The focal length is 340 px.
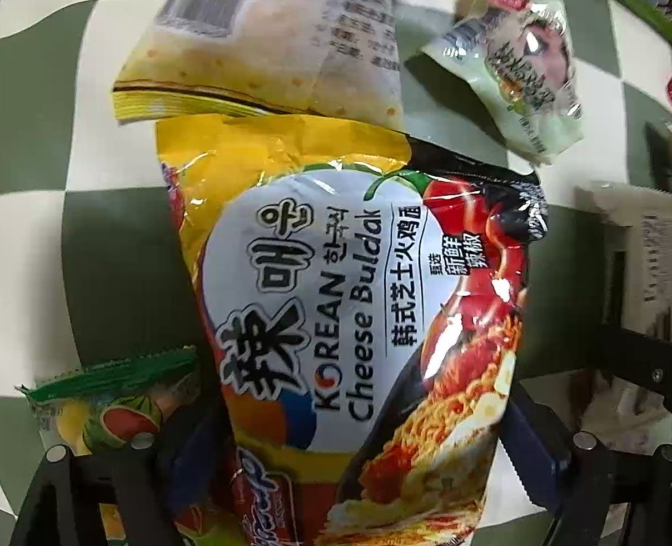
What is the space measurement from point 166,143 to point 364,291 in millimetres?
69

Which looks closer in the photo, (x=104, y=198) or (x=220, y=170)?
(x=220, y=170)

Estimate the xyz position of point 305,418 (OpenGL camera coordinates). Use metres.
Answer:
(-0.007, -0.034, -0.075)

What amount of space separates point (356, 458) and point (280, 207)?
0.063 meters

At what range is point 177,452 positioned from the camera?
67mm

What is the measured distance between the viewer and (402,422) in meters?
0.076

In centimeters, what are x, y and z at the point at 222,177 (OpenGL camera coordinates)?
(-2.8, 2.4, -7.9)

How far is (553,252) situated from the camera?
12.4 centimetres

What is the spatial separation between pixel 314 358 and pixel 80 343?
0.106 m

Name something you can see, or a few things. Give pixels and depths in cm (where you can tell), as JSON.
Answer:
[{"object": "green candy packet", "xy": [109, 398]}, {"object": "Buldak noodle bag", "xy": [359, 337], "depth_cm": 7.3}]

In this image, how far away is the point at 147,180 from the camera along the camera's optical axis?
0.108 metres

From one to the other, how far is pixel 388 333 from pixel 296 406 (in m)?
0.028

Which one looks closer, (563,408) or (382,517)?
(382,517)

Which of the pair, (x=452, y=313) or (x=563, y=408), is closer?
(x=452, y=313)

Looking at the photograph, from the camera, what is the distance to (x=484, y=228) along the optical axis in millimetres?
77

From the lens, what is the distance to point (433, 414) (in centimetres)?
7.6

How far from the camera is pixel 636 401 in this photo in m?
0.091

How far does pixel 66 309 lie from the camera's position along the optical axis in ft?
0.351
